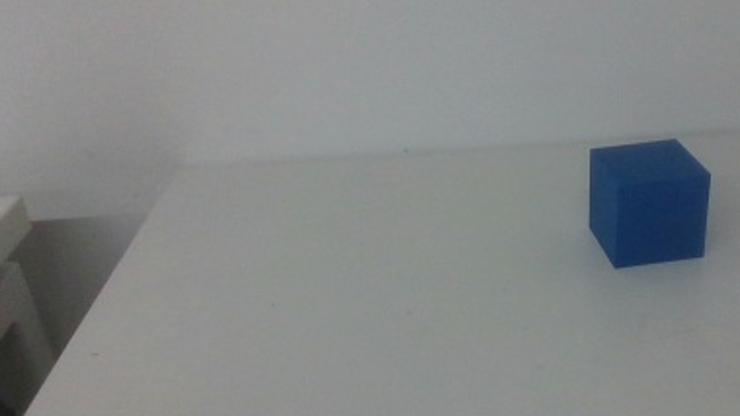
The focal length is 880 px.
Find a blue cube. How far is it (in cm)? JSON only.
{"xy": [649, 180], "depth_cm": 46.0}
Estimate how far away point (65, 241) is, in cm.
65.6
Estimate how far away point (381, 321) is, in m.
0.45
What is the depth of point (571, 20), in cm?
57.9
